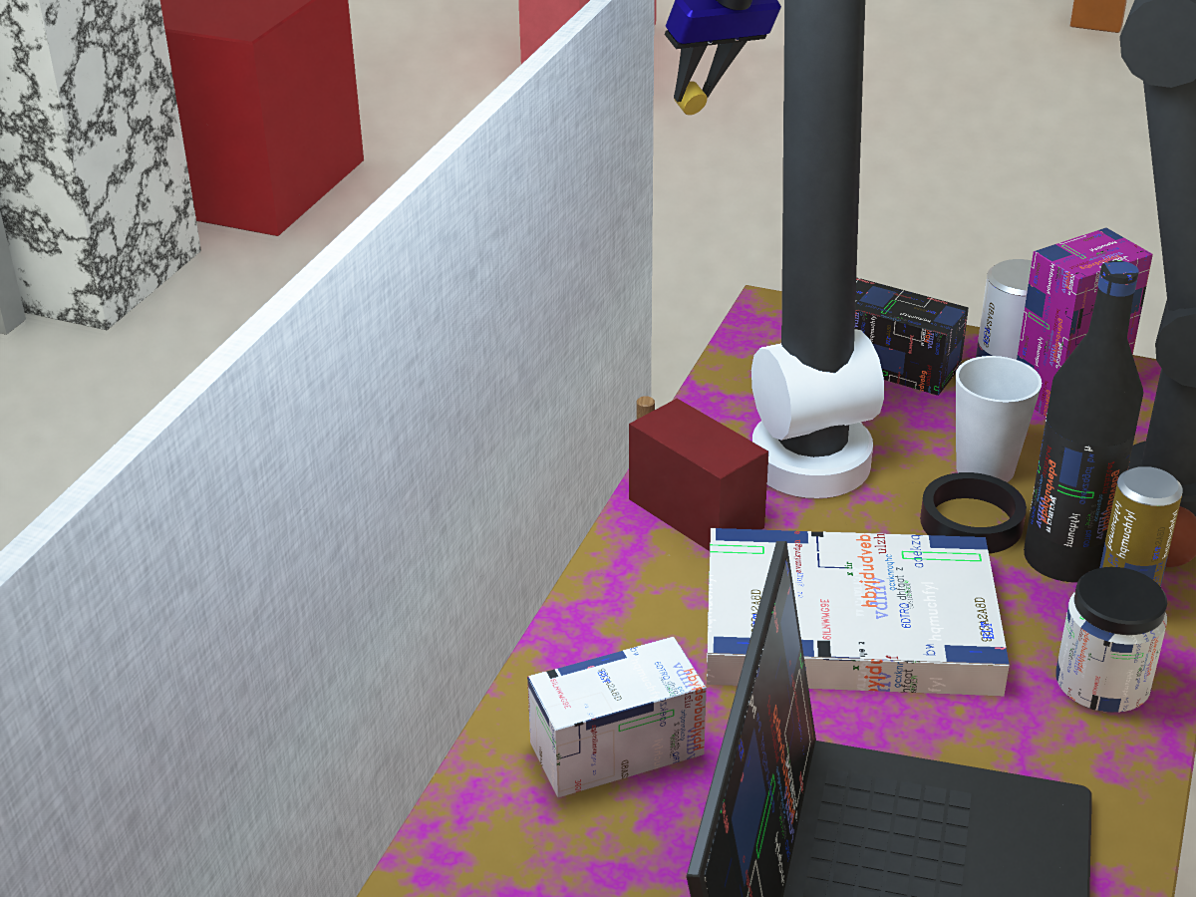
Query: I want the one farther from the camera, the bottle near (1086, 437) or the surface at (129, 647).
Result: The bottle near (1086, 437), I'd say.
Query: Depth of the cylinder near (693, 99) from the viewer, in m?
Result: That's 1.78 metres.
Query: Range to the book near (865, 609), in m?
Result: It's about 1.46 metres away.
Query: What's the distance to the jar near (1111, 639) from the camera position, in m?
Result: Maybe 1.36 metres.
Query: From the surface at (1011, 701), how far is the cylinder near (693, 99), in m?
Result: roughly 0.72 metres
Query: Let me know the depth of the surface at (850, 24). Give it in m.
Result: Close to 1.44 metres.
Query: I want to know how far the surface at (634, 471) is from the camera. Give it in m.
Result: Estimated at 1.62 metres.
